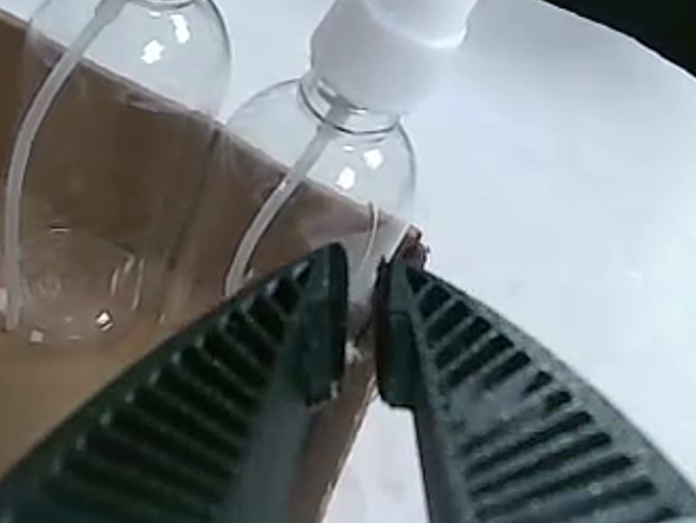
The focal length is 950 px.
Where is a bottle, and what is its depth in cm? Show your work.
Position in the image: (127, 41)
Endpoints: (38, 10), (229, 72)
Size in the image = √((229 - 38)² + (72 - 10)²) = 201 px
Physical size ≈ 4.2 cm
Depth = focal length · physical size / size in the image = 950 · 4.2 / 201 = 19.9 cm
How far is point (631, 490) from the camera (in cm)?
9.1
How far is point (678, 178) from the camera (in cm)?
41.5
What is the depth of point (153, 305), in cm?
25.7
